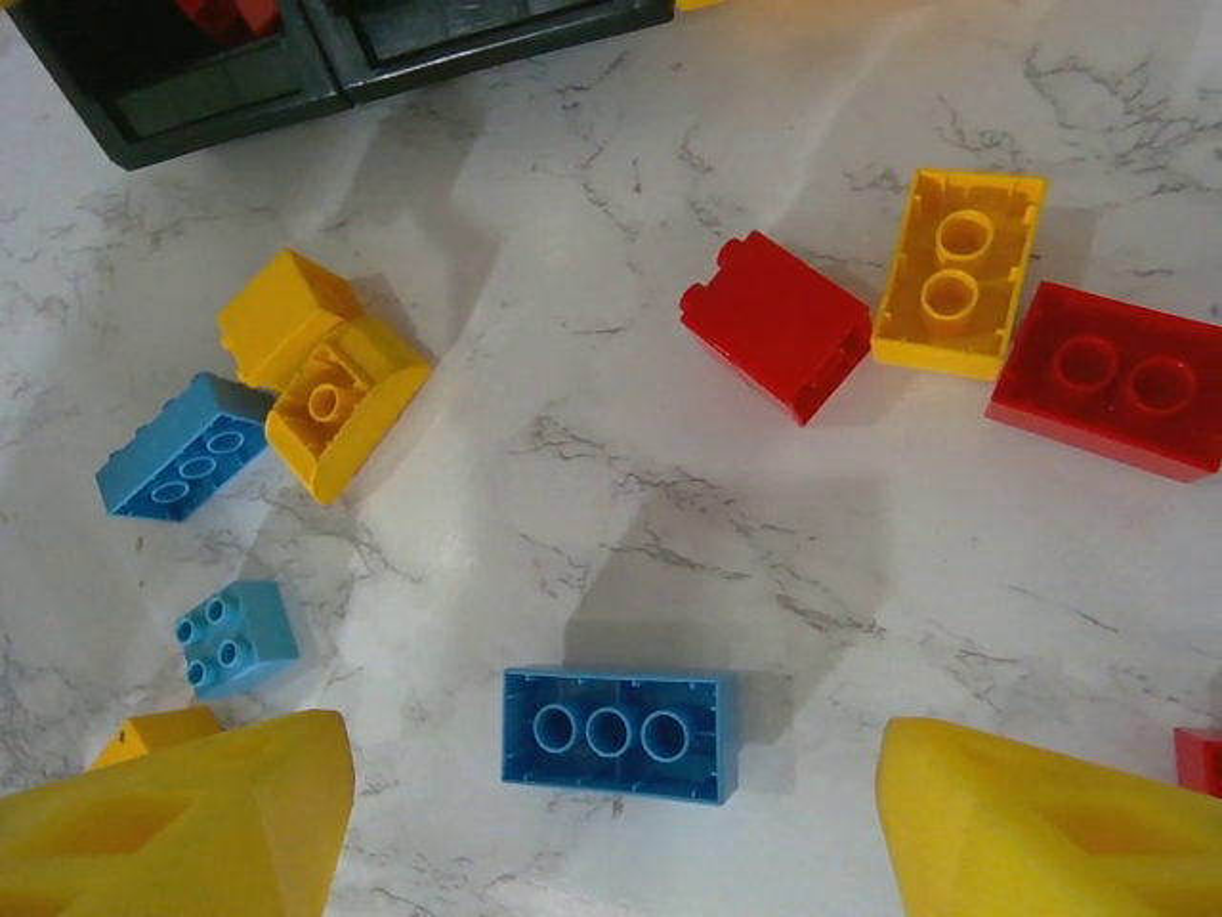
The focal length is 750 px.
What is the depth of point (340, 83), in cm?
26.3
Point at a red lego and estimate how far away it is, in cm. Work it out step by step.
Position in the image: (770, 314)
Edge pixels: (720, 270), (846, 375)
Size in pixels = √((846 − 720)² + (375 − 270)²) = 164 px
Physical size ≈ 4.6 cm
Depth = focal length × physical size ÷ size in pixels = 750 × 4.6 ÷ 164 = 21.0 cm
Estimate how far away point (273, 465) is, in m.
0.291
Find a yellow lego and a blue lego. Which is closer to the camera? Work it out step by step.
Yellow lego: at (948, 314), depth ≈ 19.9 cm
Blue lego: at (205, 434), depth ≈ 27.5 cm
Depths: 19.9 < 27.5
Answer: yellow lego
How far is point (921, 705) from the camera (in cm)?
19.5
